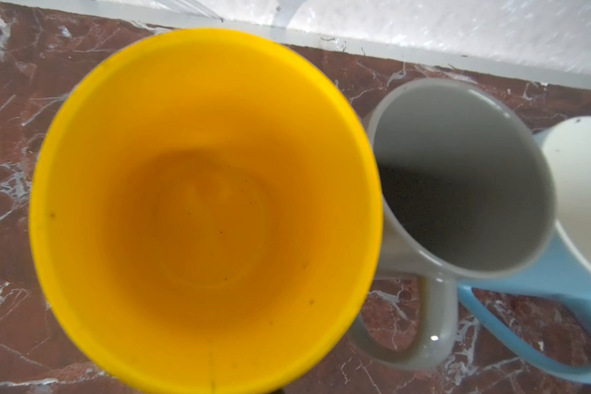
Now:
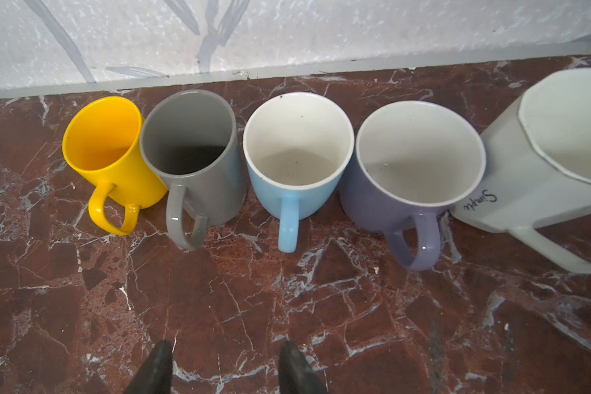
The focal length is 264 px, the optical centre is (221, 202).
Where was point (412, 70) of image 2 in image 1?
[544, 86]
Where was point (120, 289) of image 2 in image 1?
hidden
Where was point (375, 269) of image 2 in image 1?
[540, 344]
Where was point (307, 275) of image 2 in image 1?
[467, 353]
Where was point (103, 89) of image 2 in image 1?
[119, 16]
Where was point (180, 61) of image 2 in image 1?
[252, 0]
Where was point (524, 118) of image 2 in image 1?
out of view
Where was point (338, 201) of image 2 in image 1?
hidden
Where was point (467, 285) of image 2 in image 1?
out of view
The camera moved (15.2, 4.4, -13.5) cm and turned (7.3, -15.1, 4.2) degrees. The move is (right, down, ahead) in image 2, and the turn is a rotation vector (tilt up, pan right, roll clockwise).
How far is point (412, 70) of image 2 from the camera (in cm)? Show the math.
In image 1: (544, 86)
Lens distortion: small, but non-square pixels can throw off triangulation
Depth by eye ≈ 32.6 cm
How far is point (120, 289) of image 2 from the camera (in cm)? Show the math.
In image 1: hidden, so can't triangulate
Depth by eye ≈ 29.4 cm
